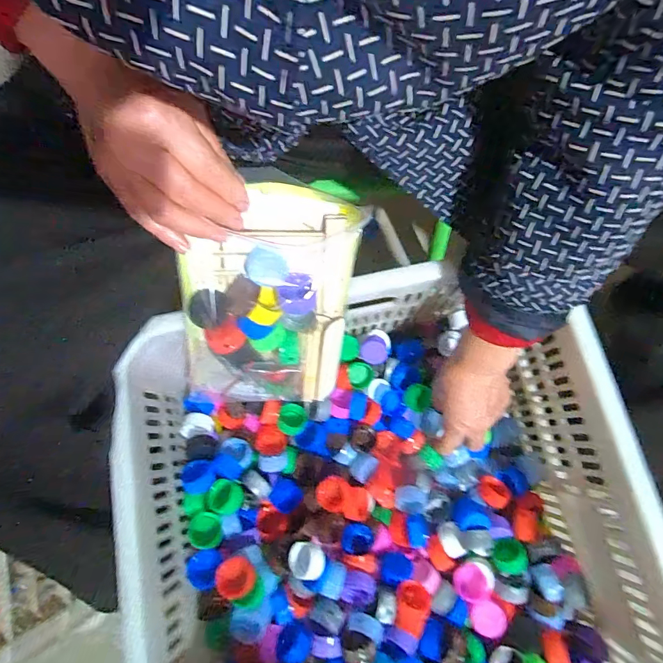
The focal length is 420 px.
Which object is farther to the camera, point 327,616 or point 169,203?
point 327,616

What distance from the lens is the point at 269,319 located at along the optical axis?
1.134 feet

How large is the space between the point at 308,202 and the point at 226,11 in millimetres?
164

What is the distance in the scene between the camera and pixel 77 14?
0.514ft

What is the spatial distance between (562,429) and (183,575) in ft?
1.29

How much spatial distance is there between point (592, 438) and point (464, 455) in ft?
0.47

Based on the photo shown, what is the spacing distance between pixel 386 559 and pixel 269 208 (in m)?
0.37

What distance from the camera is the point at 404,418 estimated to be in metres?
0.51

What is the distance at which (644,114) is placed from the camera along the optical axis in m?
0.21

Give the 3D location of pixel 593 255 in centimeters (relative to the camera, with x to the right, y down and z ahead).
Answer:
(17.6, -5.1, 28.2)

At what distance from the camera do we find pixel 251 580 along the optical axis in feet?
1.29

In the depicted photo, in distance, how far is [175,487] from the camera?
1.364 ft

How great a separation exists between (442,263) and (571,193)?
137mm

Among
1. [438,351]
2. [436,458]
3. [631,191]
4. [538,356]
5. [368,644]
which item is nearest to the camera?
[631,191]

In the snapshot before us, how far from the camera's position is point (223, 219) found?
0.30 meters

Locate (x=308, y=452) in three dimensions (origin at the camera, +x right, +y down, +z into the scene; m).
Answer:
(-0.026, 0.135, 0.470)

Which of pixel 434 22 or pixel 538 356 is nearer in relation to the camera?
pixel 434 22

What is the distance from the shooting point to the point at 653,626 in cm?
34.3

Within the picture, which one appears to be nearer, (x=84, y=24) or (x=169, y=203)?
(x=84, y=24)

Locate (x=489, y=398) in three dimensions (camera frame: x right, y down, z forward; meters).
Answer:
(0.159, 0.067, 0.423)

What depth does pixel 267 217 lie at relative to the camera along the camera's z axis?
1.060ft

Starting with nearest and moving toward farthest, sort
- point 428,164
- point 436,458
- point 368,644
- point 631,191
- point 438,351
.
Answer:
point 631,191 < point 428,164 < point 368,644 < point 436,458 < point 438,351
